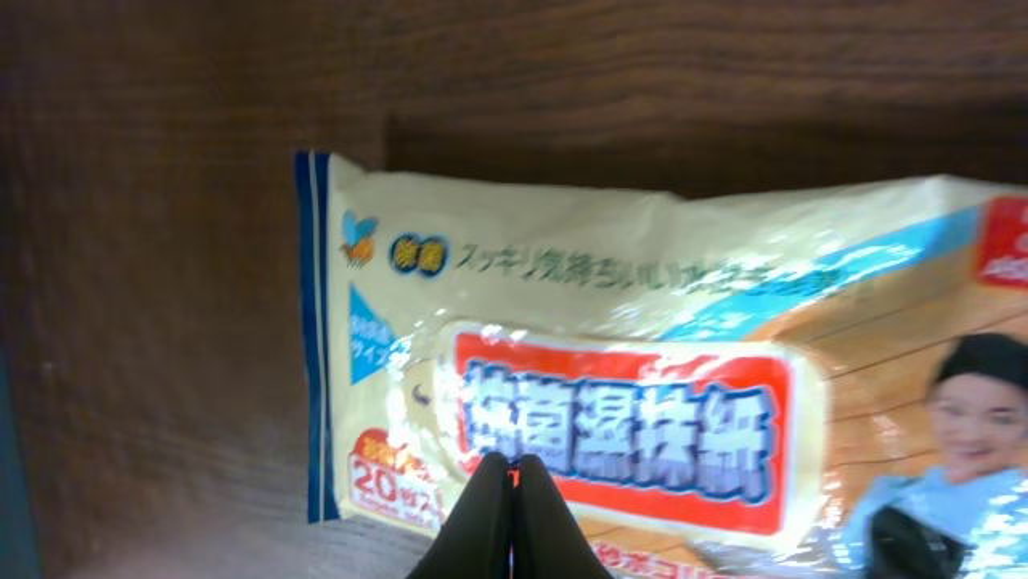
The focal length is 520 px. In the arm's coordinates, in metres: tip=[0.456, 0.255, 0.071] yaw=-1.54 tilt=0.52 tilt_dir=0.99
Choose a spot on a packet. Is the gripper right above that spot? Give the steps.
Packet: at (697, 346)
Spot straight below the gripper: (582, 402)
Gap right in the image ≈ 0.027 m
Gap up in the image ≈ 0.018 m
Image right, in the arm's axes = (cos(yaw), sin(yaw)) = (cos(-1.54), sin(-1.54)) = (0.031, -1.000)
Image up, in the arm's axes = (-sin(yaw), cos(yaw)) = (1.000, 0.031)
Move = gap right × image right + gap up × image up = 0.027 × (0.031, -1.000) + 0.018 × (1.000, 0.031) = (0.019, -0.026) m
New position = tip + move = (0.456, 0.255) + (0.019, -0.026) = (0.475, 0.229) m
Distance to move = √(0.019² + (-0.026)²) = 0.032 m
Lined up (within 0.02 m)? 0.032 ≥ 0.02, so no
